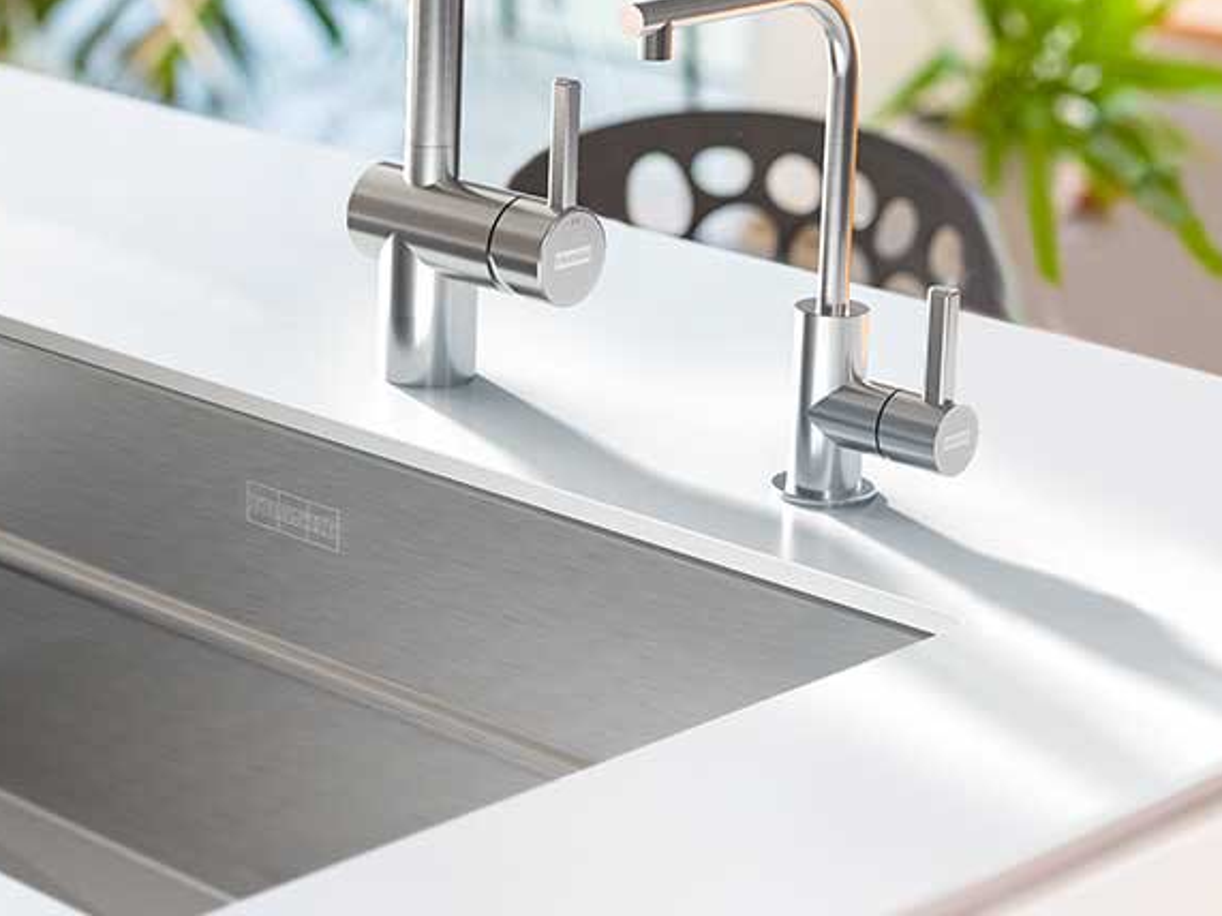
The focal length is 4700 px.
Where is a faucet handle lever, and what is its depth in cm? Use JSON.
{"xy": [563, 144], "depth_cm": 227.4}
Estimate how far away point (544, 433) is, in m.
2.335
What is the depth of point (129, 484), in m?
2.441
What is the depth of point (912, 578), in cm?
217.6
